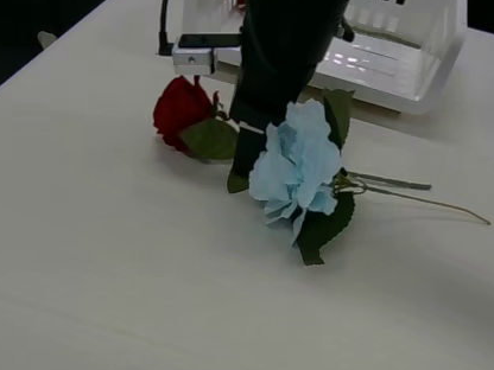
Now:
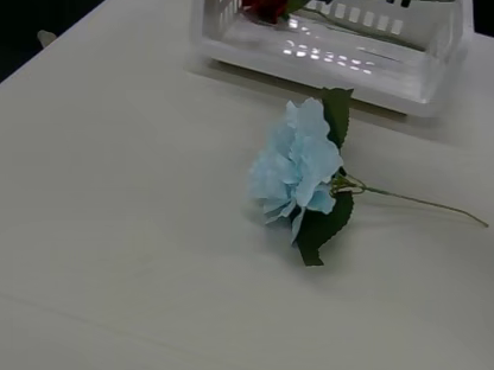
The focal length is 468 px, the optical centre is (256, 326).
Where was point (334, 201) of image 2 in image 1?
[335, 201]
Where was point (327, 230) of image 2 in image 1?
[328, 231]
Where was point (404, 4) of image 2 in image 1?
[399, 1]
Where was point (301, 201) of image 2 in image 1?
[302, 202]
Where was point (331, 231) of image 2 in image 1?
[333, 232]
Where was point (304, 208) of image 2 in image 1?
[305, 209]
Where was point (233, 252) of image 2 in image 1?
[235, 253]
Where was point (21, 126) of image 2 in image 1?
[20, 130]
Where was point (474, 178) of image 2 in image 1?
[472, 175]
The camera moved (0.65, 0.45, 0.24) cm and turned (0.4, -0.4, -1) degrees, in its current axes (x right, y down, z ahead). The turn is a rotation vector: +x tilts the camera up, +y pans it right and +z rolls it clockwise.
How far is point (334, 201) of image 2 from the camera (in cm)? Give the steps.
In image 1: (335, 201)
Lens distortion: small
Corrected for the turn = (335, 201) rotated by (-0.4, 0.4, 1) degrees = (340, 206)
Disparity in x = 340 − 334 = 6 px, too small to triangulate
Depth ≈ 43.1 cm
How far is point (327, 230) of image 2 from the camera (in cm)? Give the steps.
In image 1: (328, 231)
Lens distortion: small
Corrected for the turn = (328, 231) rotated by (-0.4, 0.4, 1) degrees = (333, 236)
Disparity in x = 333 − 327 = 6 px, too small to triangulate
Depth ≈ 44.9 cm
